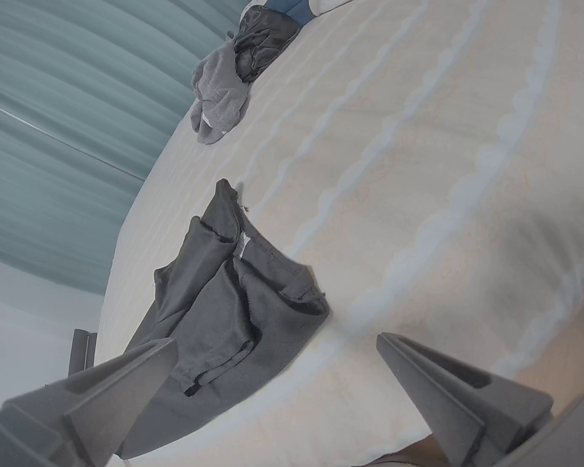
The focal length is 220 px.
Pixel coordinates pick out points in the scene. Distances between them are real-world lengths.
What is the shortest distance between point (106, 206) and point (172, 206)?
1.591 meters

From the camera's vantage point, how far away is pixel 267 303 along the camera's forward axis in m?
0.157

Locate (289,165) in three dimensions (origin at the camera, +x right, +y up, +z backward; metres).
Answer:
(-0.002, 0.069, -0.221)

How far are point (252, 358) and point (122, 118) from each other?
5.695 feet

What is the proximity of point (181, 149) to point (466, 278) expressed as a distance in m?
0.809

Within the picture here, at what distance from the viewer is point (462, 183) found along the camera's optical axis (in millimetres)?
107

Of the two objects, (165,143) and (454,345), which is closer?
(454,345)

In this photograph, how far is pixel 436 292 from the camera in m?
0.100

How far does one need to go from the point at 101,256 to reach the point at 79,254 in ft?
0.753

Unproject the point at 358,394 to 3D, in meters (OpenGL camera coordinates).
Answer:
(0.039, -0.090, -0.107)

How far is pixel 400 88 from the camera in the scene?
0.157 meters

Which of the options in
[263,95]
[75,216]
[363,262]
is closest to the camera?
[363,262]

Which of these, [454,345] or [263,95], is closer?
[454,345]

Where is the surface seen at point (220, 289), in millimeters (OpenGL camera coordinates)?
(-67, -54, -200)

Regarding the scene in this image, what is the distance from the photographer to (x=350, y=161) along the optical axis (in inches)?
6.66

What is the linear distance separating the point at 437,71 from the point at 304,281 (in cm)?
19.8

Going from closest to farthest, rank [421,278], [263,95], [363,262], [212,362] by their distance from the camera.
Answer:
[421,278] < [363,262] < [212,362] < [263,95]

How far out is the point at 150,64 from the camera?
3.349ft

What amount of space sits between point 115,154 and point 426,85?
1.845 meters

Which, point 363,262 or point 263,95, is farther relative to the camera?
point 263,95

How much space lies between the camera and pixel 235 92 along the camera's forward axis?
0.360m

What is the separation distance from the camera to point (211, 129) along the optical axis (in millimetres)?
421

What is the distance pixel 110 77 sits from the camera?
3.084 feet
